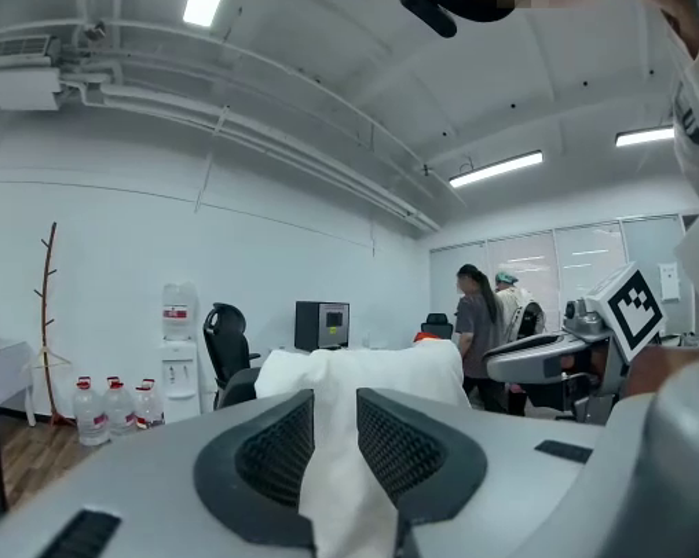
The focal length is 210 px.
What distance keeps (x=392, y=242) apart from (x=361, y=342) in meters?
1.780

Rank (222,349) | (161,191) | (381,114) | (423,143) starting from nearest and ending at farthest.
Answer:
(222,349) < (161,191) < (381,114) < (423,143)

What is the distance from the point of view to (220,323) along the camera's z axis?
1.049 m

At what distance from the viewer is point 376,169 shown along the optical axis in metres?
3.135

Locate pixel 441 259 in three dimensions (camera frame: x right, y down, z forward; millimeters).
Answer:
(1721, -383, 3785)

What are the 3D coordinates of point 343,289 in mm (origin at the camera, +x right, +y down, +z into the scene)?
(-79, 133, 2679)

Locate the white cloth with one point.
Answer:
(351, 489)

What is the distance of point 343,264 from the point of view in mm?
2731

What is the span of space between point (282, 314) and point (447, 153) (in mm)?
3125

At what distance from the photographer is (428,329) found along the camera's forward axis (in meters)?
3.116

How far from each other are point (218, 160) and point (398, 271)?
9.895ft

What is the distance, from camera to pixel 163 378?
1082 mm

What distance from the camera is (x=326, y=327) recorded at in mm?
1825

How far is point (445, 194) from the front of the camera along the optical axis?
382.0 centimetres

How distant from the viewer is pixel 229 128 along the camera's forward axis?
1432 millimetres

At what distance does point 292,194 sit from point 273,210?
0.361 metres

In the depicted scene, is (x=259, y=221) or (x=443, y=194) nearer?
(x=259, y=221)

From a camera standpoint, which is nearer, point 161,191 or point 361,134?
point 161,191
